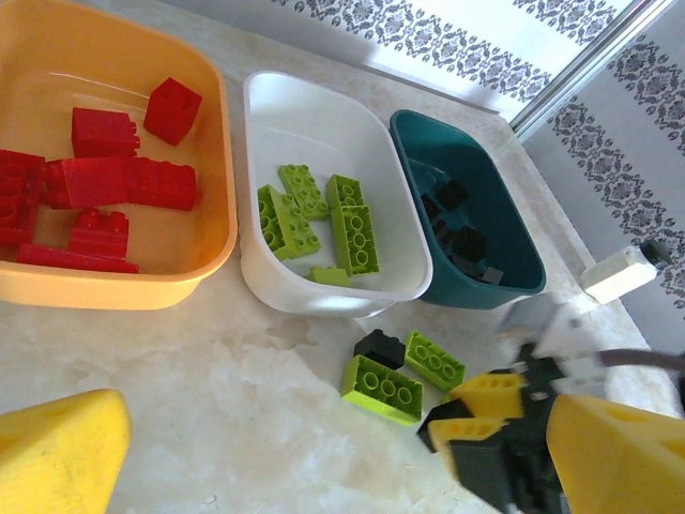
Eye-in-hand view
In this photo, the way the lime green plastic brick @ <371, 386> must go, left or right, to reach the red lego @ <174, 104> is left.
In the image, the sideways direction away from the orange-yellow tray @ <70, 56> for the gripper is right.
The vertical direction in the image that takes the gripper away from the red lego @ <174, 104> is down.
The orange-yellow tray @ <70, 56> is the target; the vertical direction the lime green plastic brick @ <371, 386> needs to travel in the image is up.
